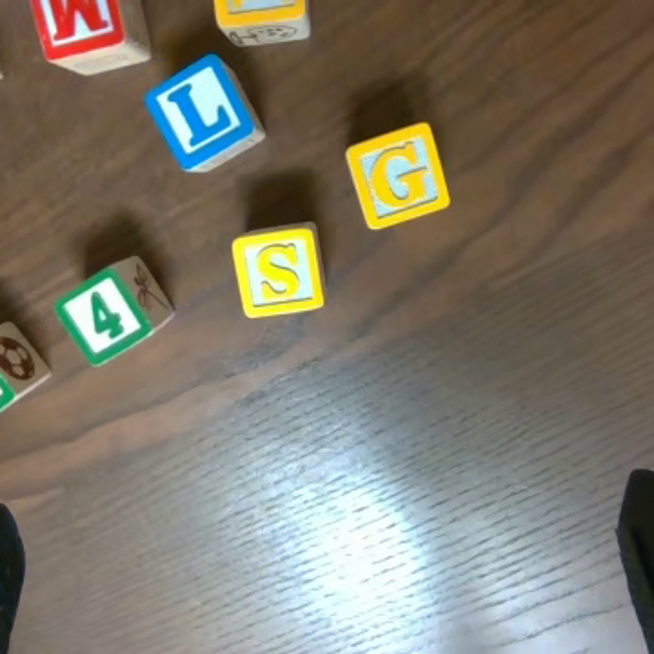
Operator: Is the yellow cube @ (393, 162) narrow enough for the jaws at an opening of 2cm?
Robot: No
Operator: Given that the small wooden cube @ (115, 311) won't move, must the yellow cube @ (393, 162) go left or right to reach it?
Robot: Left
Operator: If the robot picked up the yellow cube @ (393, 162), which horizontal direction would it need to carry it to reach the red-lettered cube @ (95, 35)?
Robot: Left
